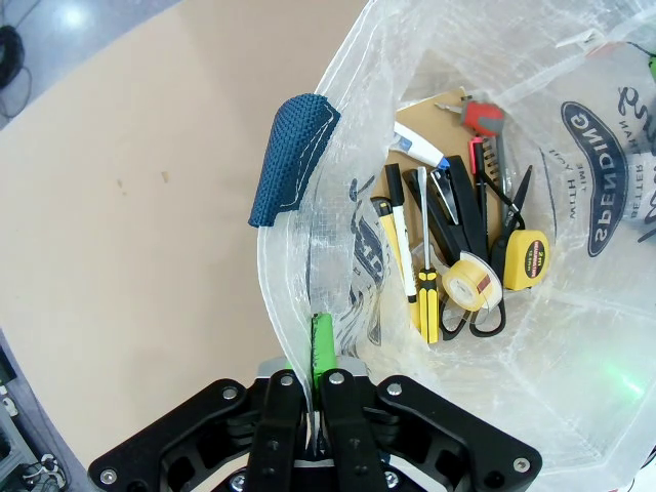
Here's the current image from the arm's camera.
In terms of distance from the camera, by what margin does the spot at pixel (12, 278) exceed the spot at pixel (568, 321) in cm? Round it.
6 cm more distance.
Which would the camera see as farther away: the spot at pixel (546, 119) or the spot at pixel (520, 321)?
That would be the spot at pixel (520, 321).
Distance between the spot at pixel (568, 321) and the spot at pixel (78, 72) please
Answer in cm. Round it.
About 62 cm, straight-line.
i need the depth for the spot at pixel (517, 271)
Answer in cm. Round it.
About 35 cm.
What's the depth to the spot at pixel (78, 72) in cm? Round it.
It's 34 cm away.
Is the spot at pixel (85, 71) more than 77 cm from where the picture was taken?
no
For the log: distance between the spot at pixel (85, 71) and the spot at pixel (517, 271) in cm? Round it.
Roughly 54 cm.
What is the direct line distance between the spot at pixel (546, 119) and the spot at pixel (12, 278) in cm? Round it.
Close to 67 cm.
